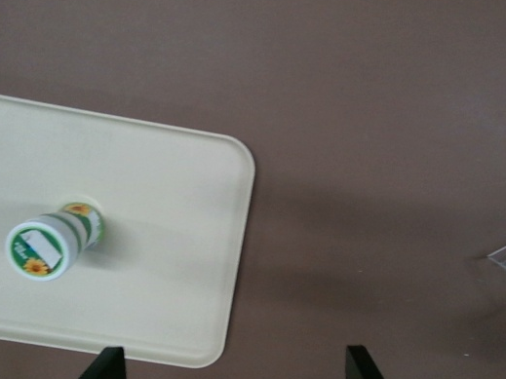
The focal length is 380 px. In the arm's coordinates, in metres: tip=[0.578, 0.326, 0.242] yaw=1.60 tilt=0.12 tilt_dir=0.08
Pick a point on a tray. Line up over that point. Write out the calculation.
Tray: at (169, 230)
Where the gripper would land: (250, 211)
Gap right in the image ≈ -0.089 m
Gap up in the image ≈ -0.018 m
Image right, in the arm's axes = (cos(yaw), sin(yaw)) = (cos(1.60), sin(1.60)) = (-0.029, 1.000)
Image up, in the arm's axes = (-sin(yaw), cos(yaw)) = (-1.000, -0.029)
Move = gap right * image right + gap up * image up = -0.089 * (-0.029, 1.000) + (-0.018) * (-1.000, -0.029) = (0.021, -0.088) m
Target = tip + move = (0.578, 0.326) + (0.021, -0.088) = (0.599, 0.238) m
Distance to move = sqrt(0.021^2 + (-0.088)^2) = 0.090 m
Lined up before moving (within 0.02 m)? 0.090 >= 0.02, so no
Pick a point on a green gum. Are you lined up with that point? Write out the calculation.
Green gum: at (41, 246)
Where the gripper would land: (250, 211)
Gap right in the image ≈ -0.175 m
Gap up in the image ≈ -0.005 m
Image right, in the arm's axes = (cos(yaw), sin(yaw)) = (cos(1.60), sin(1.60)) = (-0.029, 1.000)
Image up, in the arm's axes = (-sin(yaw), cos(yaw)) = (-1.000, -0.029)
Move = gap right * image right + gap up * image up = -0.175 * (-0.029, 1.000) + (-0.005) * (-1.000, -0.029) = (0.010, -0.175) m
Target = tip + move = (0.578, 0.326) + (0.010, -0.175) = (0.588, 0.151) m
Distance to move = sqrt(0.010^2 + (-0.175)^2) = 0.175 m
Lined up (within 0.02 m)? 0.175 >= 0.02, so no
